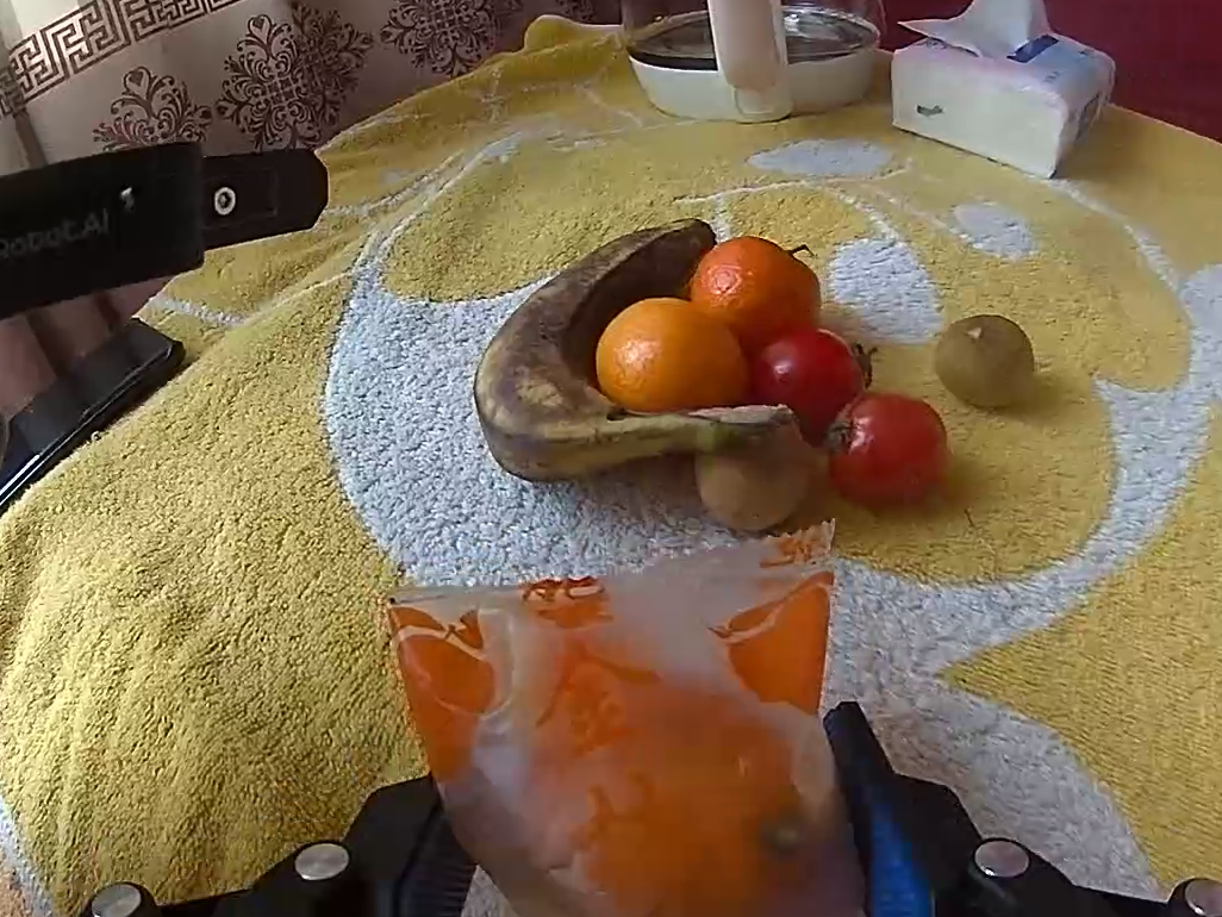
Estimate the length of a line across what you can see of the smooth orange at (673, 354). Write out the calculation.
True span ≈ 3.7 cm
Opposite edges: (596, 354), (742, 354)
Span in pixels = 742 − 596 = 146 px
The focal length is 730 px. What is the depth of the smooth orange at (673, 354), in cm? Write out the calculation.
Distance from the camera = focal length × true span ÷ span in pixels = 730 × 3.7 ÷ 146 = 18.5 cm
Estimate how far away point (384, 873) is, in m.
0.074
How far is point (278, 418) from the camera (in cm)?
22.7
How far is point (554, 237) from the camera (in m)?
0.271
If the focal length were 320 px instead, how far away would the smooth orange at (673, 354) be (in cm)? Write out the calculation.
Distance from the camera = focal length × true span ÷ span in pixels = 320 × 3.7 ÷ 146 = 8.1 cm
